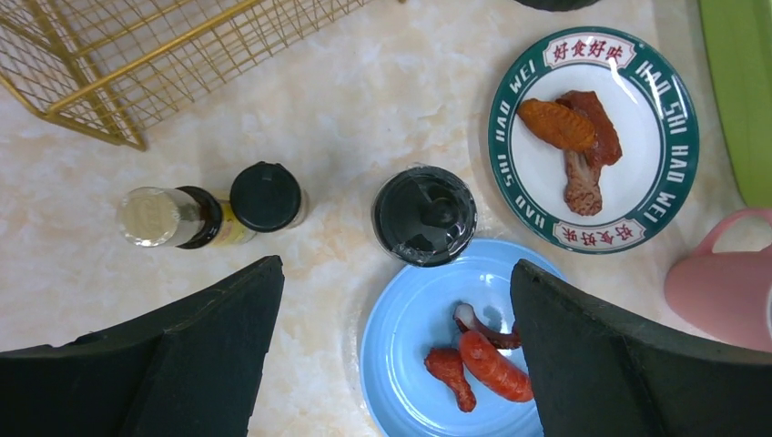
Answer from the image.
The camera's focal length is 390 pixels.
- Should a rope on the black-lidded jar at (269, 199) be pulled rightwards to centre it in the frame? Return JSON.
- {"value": "yes"}
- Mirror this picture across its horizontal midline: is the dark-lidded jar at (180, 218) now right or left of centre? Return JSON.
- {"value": "left"}
